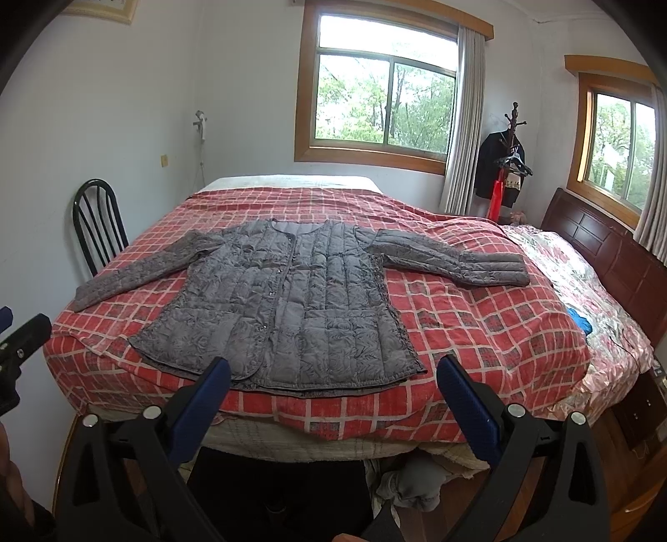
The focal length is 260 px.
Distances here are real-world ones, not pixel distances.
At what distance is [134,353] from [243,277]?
10.50 inches

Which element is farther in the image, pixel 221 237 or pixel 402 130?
pixel 402 130

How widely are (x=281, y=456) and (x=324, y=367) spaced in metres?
0.269

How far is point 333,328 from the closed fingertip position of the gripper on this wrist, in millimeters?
261

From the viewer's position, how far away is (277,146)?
2000 mm

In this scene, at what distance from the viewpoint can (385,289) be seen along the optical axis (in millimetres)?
492

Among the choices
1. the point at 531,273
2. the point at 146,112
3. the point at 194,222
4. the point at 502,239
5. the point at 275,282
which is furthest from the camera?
the point at 146,112

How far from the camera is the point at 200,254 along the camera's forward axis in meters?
0.570

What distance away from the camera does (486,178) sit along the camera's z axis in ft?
6.835

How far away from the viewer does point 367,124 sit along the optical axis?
2.048m

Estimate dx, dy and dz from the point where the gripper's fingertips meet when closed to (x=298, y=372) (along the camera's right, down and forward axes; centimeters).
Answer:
(-4.7, 8.0, 19.2)

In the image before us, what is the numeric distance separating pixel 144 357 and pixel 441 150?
2.794 meters

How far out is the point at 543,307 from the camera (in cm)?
46.6

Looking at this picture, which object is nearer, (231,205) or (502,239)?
(502,239)

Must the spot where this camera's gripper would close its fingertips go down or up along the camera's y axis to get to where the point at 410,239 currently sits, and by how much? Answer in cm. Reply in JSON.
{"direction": "up", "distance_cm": 15.4}

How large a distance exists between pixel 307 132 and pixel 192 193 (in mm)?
1169

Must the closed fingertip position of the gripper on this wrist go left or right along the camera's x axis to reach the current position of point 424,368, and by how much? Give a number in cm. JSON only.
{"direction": "right", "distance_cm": 12.5}

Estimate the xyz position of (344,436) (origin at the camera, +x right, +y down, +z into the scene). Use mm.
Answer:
(16, 216, 319)

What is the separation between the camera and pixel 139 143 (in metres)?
1.129

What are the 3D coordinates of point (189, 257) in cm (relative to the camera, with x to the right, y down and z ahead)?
(-34.7, -6.5, 54.4)

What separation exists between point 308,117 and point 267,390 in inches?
89.12

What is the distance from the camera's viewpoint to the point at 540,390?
0.390m

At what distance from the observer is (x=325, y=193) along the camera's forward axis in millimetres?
1108

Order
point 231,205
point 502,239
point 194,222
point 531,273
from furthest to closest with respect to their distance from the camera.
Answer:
point 231,205 > point 194,222 > point 502,239 > point 531,273

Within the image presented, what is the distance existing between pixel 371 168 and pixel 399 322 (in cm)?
212.3

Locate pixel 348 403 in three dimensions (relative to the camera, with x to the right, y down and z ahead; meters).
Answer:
(0.020, 0.161, 0.321)

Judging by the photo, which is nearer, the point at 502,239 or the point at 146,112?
the point at 502,239
